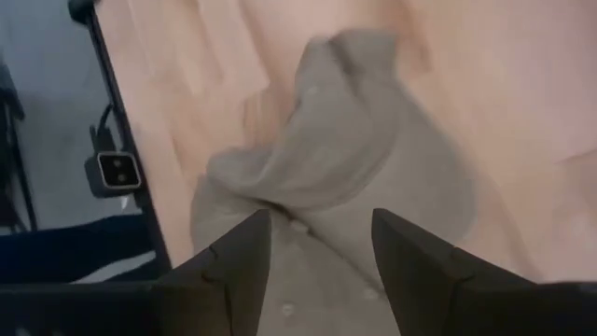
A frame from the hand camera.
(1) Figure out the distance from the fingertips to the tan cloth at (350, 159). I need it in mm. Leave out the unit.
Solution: 114
